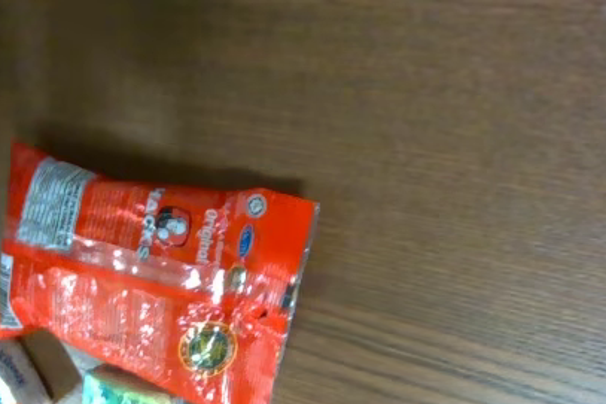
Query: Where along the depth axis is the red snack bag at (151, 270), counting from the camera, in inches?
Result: ~8.7 inches.
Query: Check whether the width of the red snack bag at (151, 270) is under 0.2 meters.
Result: Yes.
